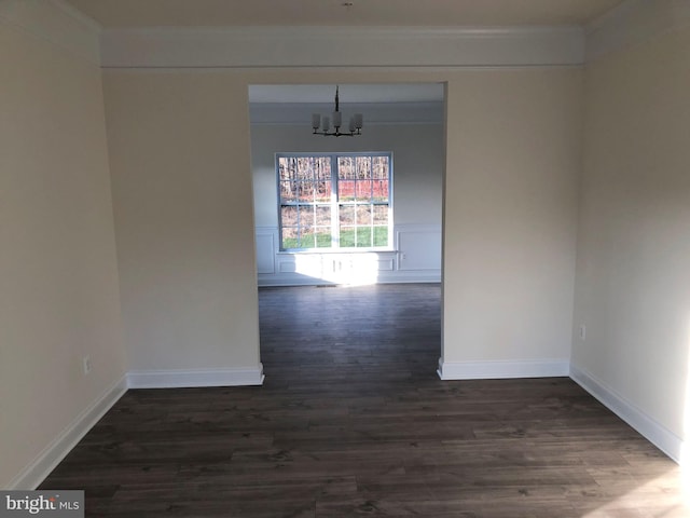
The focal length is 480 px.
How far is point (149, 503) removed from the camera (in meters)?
2.34

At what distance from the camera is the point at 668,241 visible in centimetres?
265

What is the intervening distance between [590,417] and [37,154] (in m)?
3.66

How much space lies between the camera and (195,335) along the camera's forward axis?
368 cm

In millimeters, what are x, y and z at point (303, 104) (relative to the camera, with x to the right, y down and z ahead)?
(-617, -2301, 7125)

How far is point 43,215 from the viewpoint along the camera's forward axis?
2.61 m

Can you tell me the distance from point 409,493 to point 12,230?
235cm

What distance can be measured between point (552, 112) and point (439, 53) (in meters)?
0.95

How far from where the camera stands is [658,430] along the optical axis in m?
2.77

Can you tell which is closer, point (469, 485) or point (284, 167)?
point (469, 485)

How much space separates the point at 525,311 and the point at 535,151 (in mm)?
1221

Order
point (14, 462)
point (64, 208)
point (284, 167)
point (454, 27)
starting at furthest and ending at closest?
point (284, 167), point (454, 27), point (64, 208), point (14, 462)

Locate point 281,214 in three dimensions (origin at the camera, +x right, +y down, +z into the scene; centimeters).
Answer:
(-101, -71, 764)

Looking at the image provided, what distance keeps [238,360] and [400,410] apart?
1.31 meters

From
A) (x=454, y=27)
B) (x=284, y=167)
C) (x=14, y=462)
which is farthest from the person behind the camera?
(x=284, y=167)

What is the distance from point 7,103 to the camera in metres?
2.33

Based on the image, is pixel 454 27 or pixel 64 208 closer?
pixel 64 208

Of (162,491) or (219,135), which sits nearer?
(162,491)

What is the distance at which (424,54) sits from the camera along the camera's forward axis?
3.46 m

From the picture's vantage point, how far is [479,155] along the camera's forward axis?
11.7 ft

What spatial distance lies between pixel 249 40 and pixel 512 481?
3.24m

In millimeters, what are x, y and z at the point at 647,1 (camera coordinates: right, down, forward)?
(1753, -1491, 2777)

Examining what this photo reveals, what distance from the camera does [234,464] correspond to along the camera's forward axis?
2666mm
